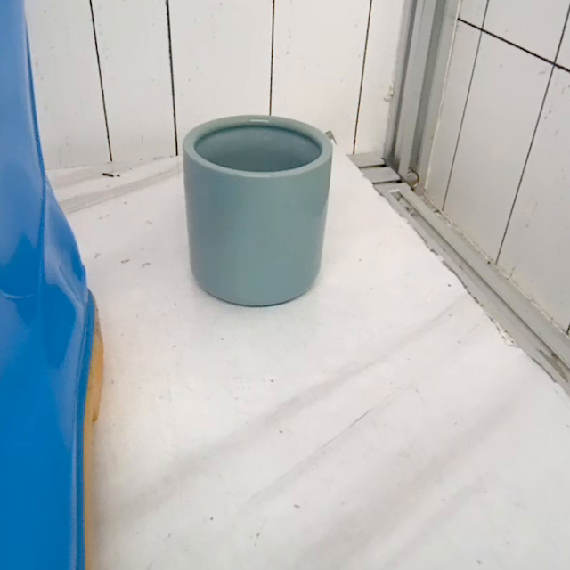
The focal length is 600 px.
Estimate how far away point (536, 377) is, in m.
0.294
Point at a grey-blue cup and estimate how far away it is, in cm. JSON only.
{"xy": [229, 176], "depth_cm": 28.0}
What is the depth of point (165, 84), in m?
0.449
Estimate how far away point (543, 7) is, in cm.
36.0
